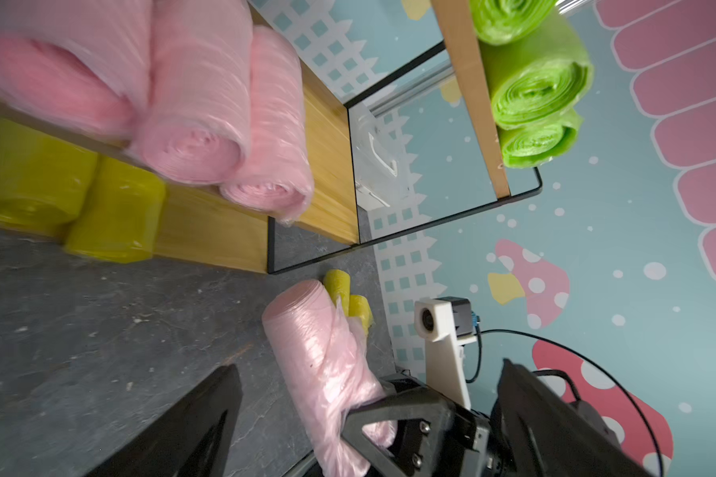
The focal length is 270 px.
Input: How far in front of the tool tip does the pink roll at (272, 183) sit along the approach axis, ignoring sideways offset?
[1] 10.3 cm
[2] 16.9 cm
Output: [1]
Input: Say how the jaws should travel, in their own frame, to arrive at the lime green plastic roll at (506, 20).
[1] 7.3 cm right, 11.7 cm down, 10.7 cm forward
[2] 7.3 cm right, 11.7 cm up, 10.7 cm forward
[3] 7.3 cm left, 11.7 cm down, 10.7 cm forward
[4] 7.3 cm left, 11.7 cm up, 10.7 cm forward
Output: [2]
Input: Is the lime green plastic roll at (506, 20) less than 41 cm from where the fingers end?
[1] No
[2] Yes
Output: [2]
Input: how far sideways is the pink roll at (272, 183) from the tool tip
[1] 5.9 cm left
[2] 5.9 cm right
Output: [1]
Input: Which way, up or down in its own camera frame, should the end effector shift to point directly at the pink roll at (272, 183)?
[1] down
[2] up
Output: [2]
